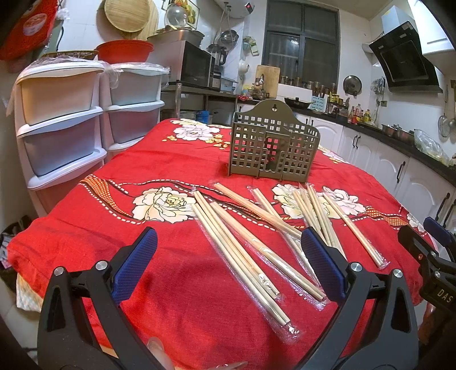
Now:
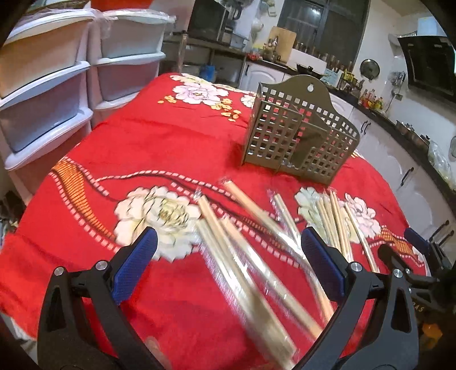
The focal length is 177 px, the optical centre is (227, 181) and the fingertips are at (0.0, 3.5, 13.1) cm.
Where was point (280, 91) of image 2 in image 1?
[252, 115]
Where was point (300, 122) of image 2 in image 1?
[265, 133]
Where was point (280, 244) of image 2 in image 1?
[258, 216]
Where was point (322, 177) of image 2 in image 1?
[298, 176]
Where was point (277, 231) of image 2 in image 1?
[255, 209]
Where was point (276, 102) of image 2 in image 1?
[247, 123]
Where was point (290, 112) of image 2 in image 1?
[257, 127]
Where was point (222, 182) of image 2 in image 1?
[212, 184]
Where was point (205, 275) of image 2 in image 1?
[197, 231]
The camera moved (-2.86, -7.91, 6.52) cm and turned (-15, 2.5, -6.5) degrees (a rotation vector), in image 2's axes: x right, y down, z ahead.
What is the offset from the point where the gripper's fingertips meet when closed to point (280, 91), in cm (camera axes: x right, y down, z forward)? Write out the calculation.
Same point in image 1: (252, 115)
Lens distortion: too large to triangulate
Depth ≈ 25.7 cm
Right of the camera ≈ 8.8 cm
Down from the camera ≈ -15.2 cm
From the fingertips = (right, down, depth) - fingertips = (8.8, -15.2, 25.7) - (0.0, 3.5, 13.1) = (8.8, -18.7, 12.6) cm
Between the fingers? no
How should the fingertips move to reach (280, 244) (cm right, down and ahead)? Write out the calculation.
Same point in image 1: (258, 216)
Lens distortion: small
Corrected for the turn = (258, 216) rotated by (15, -2.5, 6.5) degrees = (248, 172)
Disparity in y = 172 - 244 = -72 px
Pixels from centre = 172 - 181 = -9 px
Depth = (focal length · move down - pixels from centre · move ahead) / disparity = (177 · (-7.91) - (-9) · 6.52) / (-72) = (-1400.07 - (-58.68)) / (-72) = -1341.39 / (-72) = 18.6 cm
Right of the camera ≈ 6.1 cm
Down from the camera ≈ 7.2 cm
From the fingertips = (right, down, depth) - fingertips = (6.1, 7.2, 18.6) - (0.0, 3.5, 13.1) = (6.1, 3.7, 5.5) cm
Between the fingers? no
